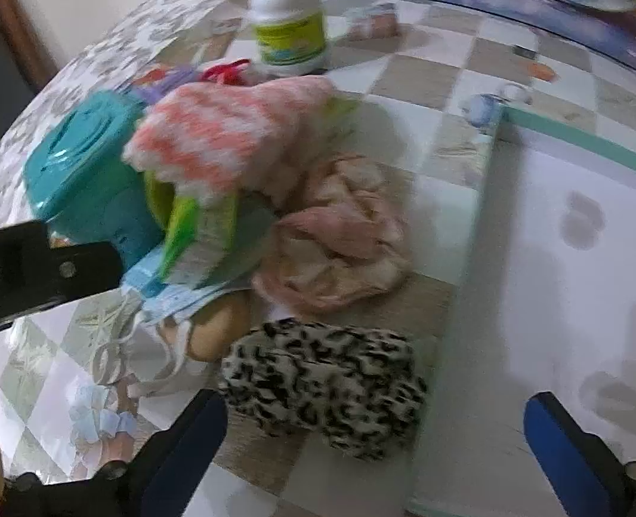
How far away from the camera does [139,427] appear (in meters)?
0.175

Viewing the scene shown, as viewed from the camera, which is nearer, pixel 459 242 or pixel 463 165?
pixel 459 242

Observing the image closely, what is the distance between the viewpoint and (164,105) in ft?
0.507

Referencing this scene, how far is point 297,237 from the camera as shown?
17.7 centimetres

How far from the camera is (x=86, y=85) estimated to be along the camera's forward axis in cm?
39.1

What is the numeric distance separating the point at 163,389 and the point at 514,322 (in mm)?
194

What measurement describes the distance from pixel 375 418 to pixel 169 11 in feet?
2.069

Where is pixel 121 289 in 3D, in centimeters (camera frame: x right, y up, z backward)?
(-13.3, -1.8, -22.1)

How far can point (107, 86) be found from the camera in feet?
1.210

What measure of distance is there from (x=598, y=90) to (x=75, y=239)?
425mm

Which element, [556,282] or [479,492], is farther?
[556,282]

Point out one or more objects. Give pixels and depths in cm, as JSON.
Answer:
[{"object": "leopard-print scrunchie", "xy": [324, 391], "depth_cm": 13.7}, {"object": "pink-and-white fluffy cloth", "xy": [229, 128], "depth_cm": 15.4}, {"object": "pink floral scrunchie", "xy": [336, 230], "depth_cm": 17.4}]

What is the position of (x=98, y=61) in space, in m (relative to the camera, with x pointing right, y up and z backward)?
(-0.343, 0.298, -0.424)

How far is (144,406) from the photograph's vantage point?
181 mm

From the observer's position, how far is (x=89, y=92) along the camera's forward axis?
37.5 cm

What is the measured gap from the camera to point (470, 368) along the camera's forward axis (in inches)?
6.32

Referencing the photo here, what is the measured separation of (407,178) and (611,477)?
0.200 meters

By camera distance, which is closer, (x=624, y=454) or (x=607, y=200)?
(x=624, y=454)
